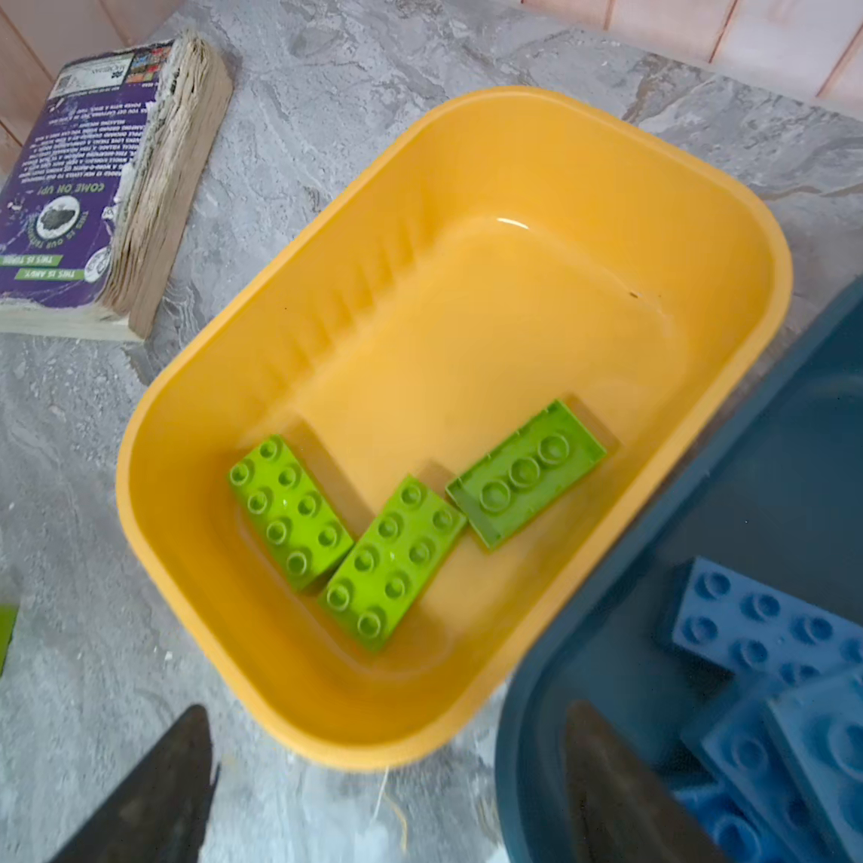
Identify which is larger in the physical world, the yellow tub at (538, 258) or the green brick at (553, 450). The yellow tub
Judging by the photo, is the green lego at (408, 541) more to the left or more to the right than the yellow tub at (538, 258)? Left
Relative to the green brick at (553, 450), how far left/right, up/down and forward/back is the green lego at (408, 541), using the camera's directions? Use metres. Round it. 0.06 m to the left; 0.03 m down; 0.01 m back
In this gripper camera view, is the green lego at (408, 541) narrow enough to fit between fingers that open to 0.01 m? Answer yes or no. No
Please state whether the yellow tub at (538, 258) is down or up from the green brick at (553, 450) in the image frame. Up
